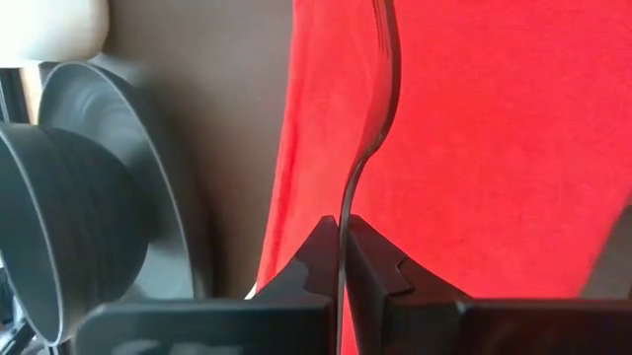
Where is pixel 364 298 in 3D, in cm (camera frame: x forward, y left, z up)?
(7.6, -1.1, -2.9)

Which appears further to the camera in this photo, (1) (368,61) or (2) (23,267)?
(2) (23,267)

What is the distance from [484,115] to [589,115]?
0.03 metres

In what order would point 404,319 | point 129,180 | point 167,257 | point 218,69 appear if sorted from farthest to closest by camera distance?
point 167,257 > point 129,180 > point 218,69 > point 404,319

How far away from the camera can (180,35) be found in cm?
20.1

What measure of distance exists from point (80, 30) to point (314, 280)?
10.27 inches

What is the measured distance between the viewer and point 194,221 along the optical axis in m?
0.19

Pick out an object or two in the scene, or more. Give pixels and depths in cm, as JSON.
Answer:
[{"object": "fork", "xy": [383, 79], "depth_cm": 12.5}, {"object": "napkin", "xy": [474, 148], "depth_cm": 11.0}]

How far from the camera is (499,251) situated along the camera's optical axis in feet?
0.35

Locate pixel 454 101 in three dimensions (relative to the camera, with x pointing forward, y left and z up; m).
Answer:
(0.112, -0.048, 0.027)

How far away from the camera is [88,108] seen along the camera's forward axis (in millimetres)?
253

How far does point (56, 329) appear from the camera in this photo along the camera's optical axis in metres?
0.23

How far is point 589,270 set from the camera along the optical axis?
9.4cm

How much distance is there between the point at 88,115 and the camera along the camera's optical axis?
256mm

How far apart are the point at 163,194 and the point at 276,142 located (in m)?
0.11

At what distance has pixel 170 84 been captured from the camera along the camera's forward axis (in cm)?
21.7

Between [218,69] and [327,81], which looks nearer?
[327,81]
